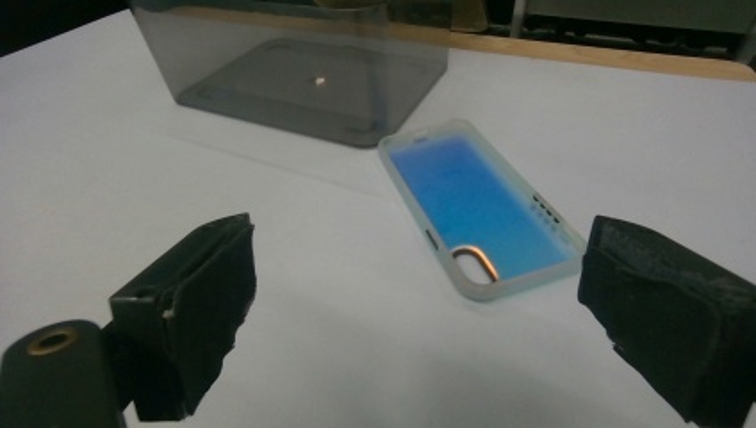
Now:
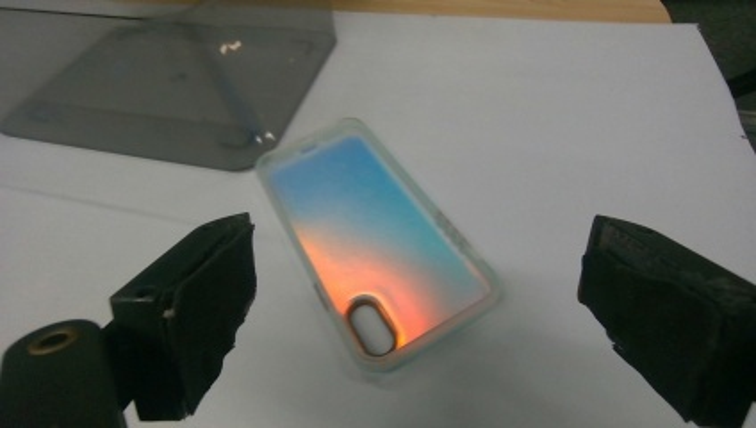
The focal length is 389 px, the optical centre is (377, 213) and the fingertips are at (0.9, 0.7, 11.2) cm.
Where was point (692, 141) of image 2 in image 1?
out of view
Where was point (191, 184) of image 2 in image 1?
[322, 153]
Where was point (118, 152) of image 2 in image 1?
[265, 124]
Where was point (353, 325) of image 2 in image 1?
[457, 263]
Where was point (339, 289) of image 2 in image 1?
[445, 238]
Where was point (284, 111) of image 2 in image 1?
[402, 111]
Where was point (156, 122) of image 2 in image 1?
[296, 107]
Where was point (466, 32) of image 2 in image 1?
[562, 73]
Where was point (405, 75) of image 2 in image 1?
[507, 97]
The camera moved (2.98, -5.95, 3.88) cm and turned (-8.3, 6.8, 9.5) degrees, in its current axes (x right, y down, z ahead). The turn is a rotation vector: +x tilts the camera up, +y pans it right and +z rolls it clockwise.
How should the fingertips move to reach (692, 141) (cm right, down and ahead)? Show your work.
Same point in image 1: out of view, so can't triangulate
Depth by eye ≈ 22.7 cm
Right of the camera ≈ 18.6 cm
Down from the camera ≈ -4.2 cm
From the fingertips = (right, down, depth) - fingertips = (18.6, -4.2, 22.7) - (0.9, 0.7, 11.2) = (17.7, -4.9, 11.5) cm
Would the fingertips close on that exact spot? no
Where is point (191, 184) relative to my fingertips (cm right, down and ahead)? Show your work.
Same point in image 1: (322, 153)
Lens distortion: small
With the camera's turn undone = (322, 153) rotated by (8.3, -6.8, -9.5) degrees = (257, 106)
Parallax in y = 106 - 184 = -78 px
Pixels from centre = 106 - 213 = -107 px
Depth = (focal length · move down - pixels from centre · move ahead) / parallax = (389 · (-5.95) - (-107) · 3.88) / (-78) = (-2314.55 - (-415.16)) / (-78) = -1899.39 / (-78) = 24.4 cm
Right of the camera = (x - centre x) · depth / focal length = (191 - 377) · 24.4 / 389 = -11.7 cm
Down from the camera = (y - centre y) · depth / focal length = (184 - 213) · 24.4 / 389 = -1.8 cm
From the fingertips = (right, down, depth) - fingertips = (-11.7, -1.8, 24.4) - (0.9, 0.7, 11.2) = (-12.6, -2.5, 13.2) cm
Would the fingertips close on that exact spot? no
